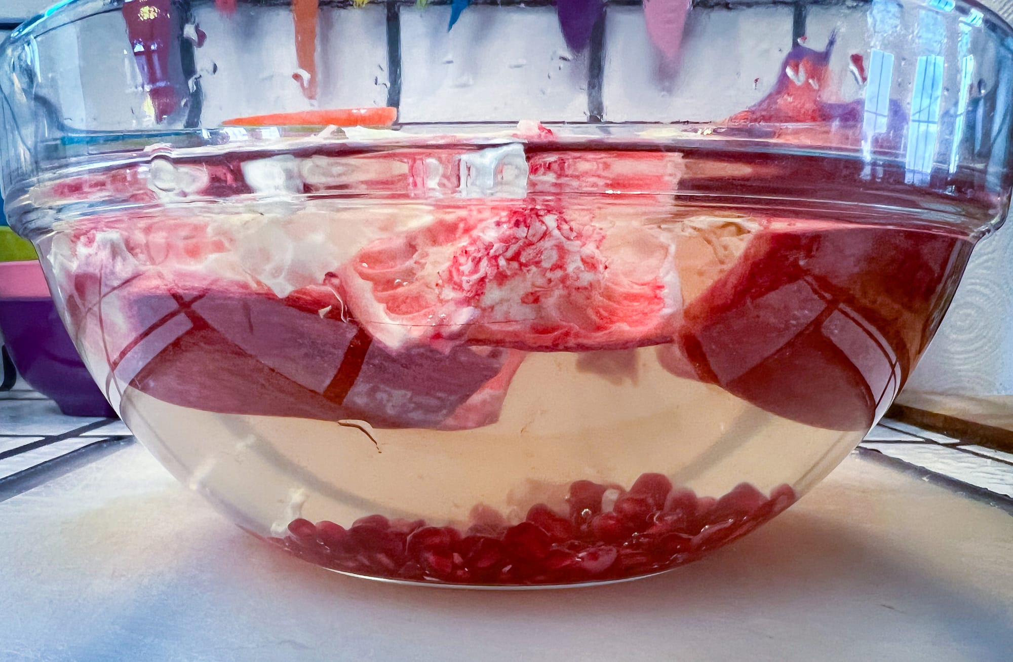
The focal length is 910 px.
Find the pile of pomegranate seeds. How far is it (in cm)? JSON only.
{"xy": [546, 539], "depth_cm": 21.9}
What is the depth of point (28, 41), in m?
0.237
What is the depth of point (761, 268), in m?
0.206
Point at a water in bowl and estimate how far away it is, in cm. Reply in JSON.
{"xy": [500, 337], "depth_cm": 20.0}
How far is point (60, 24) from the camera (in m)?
0.230
